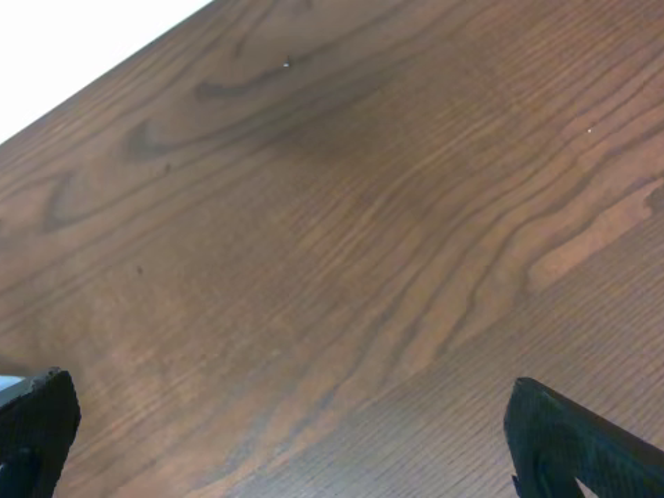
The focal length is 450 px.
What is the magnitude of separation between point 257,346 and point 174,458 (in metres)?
0.100

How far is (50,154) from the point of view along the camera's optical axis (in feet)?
1.205

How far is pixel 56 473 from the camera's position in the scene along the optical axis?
8.3 cm

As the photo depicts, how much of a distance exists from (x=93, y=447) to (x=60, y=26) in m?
0.358

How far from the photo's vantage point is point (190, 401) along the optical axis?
32.0 centimetres

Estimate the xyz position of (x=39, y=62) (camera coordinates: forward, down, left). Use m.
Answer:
(0.374, -0.167, 0.262)

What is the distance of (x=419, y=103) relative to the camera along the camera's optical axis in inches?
14.05

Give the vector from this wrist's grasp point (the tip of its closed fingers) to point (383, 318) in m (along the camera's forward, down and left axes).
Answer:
(0.231, 0.015, -0.046)

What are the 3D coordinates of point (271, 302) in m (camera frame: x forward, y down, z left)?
(0.331, 0.040, 0.045)

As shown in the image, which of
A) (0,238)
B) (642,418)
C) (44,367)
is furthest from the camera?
(0,238)

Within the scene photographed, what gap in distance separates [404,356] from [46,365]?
0.275 meters

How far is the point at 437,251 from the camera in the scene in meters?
0.333

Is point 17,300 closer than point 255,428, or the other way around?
point 255,428

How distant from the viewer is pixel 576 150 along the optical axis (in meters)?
0.343

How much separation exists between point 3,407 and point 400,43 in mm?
372

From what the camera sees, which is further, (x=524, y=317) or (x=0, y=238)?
(x=0, y=238)

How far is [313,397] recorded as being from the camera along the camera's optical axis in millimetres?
317

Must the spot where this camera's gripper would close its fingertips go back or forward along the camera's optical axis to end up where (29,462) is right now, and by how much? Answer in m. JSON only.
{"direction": "back", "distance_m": 0.019}

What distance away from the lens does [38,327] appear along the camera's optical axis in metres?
0.336

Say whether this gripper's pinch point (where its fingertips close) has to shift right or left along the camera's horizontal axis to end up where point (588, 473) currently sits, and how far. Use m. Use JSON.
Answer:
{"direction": "right", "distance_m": 0.050}

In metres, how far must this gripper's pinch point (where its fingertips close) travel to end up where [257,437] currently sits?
0.243

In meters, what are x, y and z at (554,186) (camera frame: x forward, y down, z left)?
(0.339, -0.045, -0.158)

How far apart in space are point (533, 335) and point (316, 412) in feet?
0.516

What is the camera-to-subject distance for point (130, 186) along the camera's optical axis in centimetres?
35.7

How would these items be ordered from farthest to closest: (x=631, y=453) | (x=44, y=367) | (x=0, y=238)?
(x=0, y=238) > (x=44, y=367) > (x=631, y=453)

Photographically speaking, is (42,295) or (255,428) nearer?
(255,428)

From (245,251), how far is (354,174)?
10.2 cm
